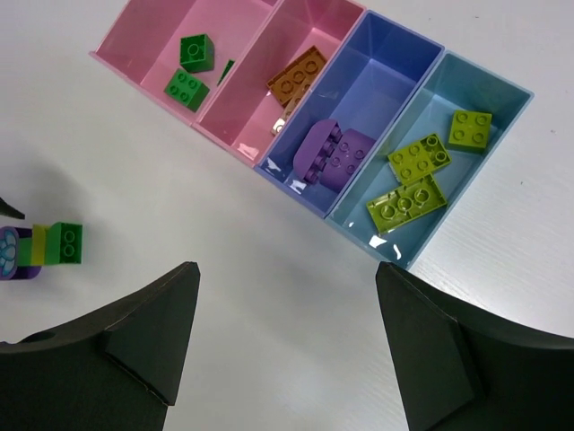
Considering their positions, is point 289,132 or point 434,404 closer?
point 434,404

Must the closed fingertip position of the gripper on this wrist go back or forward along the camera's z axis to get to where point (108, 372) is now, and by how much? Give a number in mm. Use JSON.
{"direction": "back", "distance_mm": 75}

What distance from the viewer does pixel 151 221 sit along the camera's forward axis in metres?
0.40

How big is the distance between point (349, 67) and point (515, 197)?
0.19 meters

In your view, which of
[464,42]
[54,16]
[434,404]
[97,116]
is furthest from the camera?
[54,16]

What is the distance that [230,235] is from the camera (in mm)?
374

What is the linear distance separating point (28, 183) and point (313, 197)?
372 mm

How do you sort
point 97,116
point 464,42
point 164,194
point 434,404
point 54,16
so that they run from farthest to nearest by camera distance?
point 54,16
point 97,116
point 164,194
point 464,42
point 434,404

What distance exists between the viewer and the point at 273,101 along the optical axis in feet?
1.24

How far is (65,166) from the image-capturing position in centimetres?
43.6

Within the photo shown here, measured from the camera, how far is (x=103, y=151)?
425mm

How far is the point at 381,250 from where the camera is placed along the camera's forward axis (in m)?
0.33

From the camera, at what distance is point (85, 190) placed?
424mm

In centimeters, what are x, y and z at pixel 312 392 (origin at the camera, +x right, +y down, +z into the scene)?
(1.8, 16.5, 33.5)

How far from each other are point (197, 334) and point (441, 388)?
12.65 inches

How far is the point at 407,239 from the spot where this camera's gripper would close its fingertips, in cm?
20.6

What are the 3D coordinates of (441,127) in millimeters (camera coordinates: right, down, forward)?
(141, -87, 334)

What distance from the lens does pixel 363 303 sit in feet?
1.10

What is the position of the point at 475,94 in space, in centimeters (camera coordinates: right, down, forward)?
(15.6, -10.7, 29.9)

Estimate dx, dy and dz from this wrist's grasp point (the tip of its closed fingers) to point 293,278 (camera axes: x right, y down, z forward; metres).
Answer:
(0.003, 0.037, 0.203)

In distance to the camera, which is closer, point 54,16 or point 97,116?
point 97,116

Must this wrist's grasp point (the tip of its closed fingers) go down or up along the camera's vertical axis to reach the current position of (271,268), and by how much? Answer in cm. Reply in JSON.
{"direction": "down", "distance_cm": 2.7}

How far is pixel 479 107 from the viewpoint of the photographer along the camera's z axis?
31.1 centimetres

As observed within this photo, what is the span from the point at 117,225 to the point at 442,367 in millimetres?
401

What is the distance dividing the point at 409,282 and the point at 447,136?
10.23 inches

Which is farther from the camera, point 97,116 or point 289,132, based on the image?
point 97,116

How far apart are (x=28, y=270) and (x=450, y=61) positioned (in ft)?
1.65
